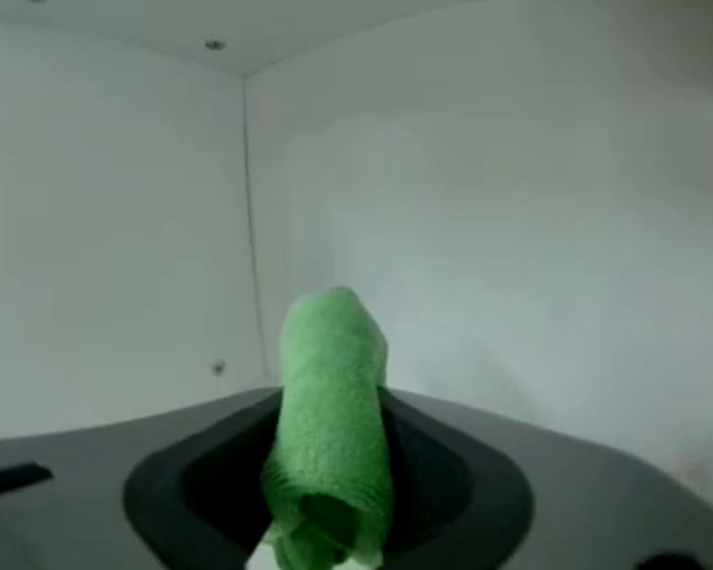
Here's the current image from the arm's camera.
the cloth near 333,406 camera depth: 87mm
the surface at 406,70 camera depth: 161mm
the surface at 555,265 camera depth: 155mm
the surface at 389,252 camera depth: 206mm
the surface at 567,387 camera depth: 167mm
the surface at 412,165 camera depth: 180mm
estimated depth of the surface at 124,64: 132mm
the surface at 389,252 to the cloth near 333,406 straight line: 137mm
